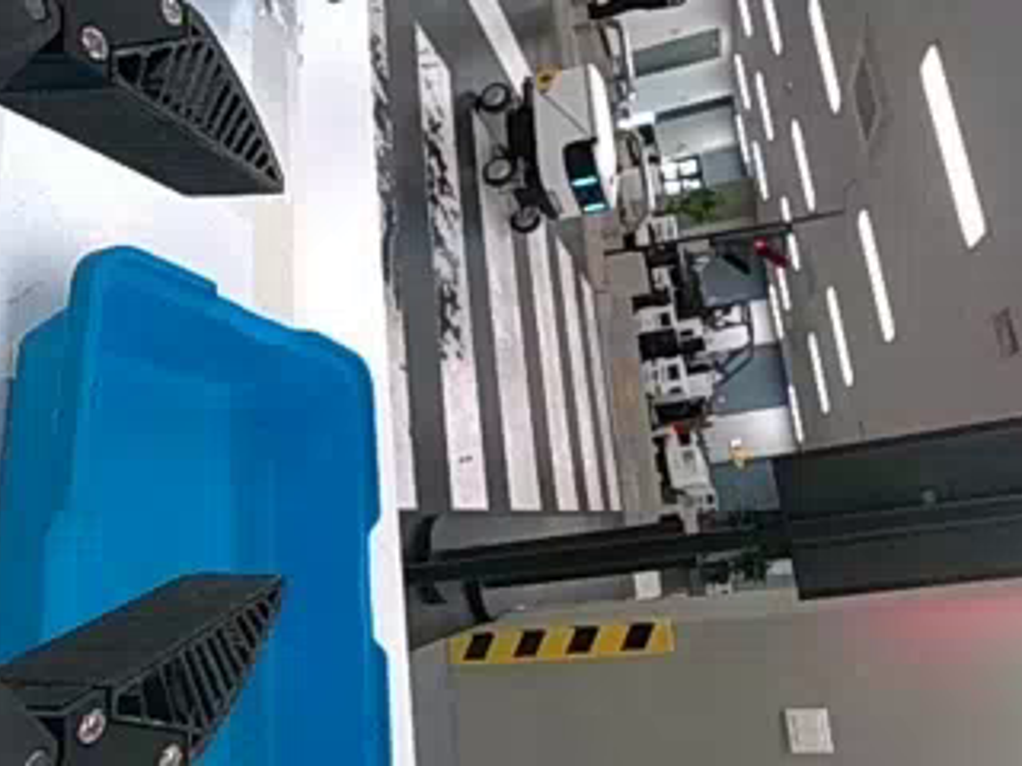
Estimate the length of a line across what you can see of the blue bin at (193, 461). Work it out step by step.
Real size ~ 22.4 cm
Edges: (1, 507), (378, 507)
Size in the image = 378 - 1 = 377 px
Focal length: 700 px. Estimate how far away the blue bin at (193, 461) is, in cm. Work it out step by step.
Distance = focal length * real size / size in the image = 700 * 22.4 / 377 = 41.6 cm
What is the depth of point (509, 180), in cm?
387.2
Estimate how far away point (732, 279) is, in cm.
806.7
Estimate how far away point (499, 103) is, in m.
4.03
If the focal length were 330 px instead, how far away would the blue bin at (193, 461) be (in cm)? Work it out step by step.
Distance = focal length * real size / size in the image = 330 * 22.4 / 377 = 19.6 cm
